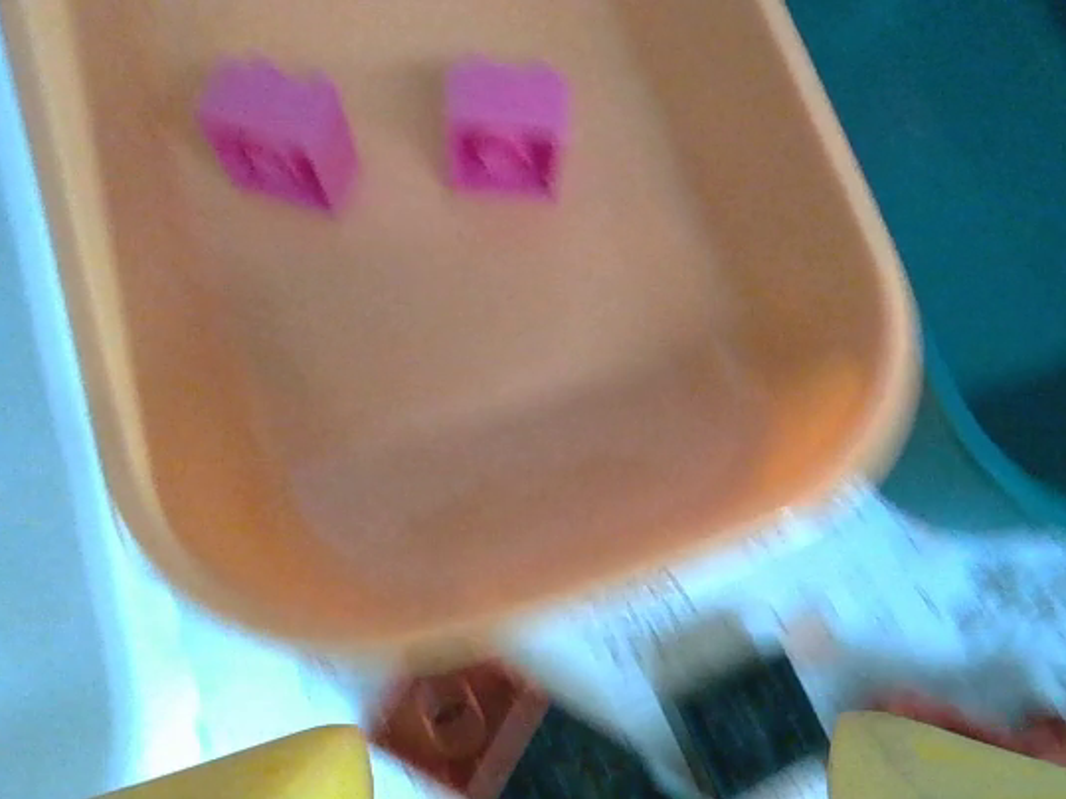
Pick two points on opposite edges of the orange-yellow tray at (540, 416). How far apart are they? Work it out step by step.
Real size ≈ 16.6 cm
Edges: (74, 324), (914, 324)
Size in pixels = 914 - 74 = 840 px
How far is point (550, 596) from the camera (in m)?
0.14
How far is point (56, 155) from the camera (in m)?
0.15
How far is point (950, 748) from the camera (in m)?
0.08
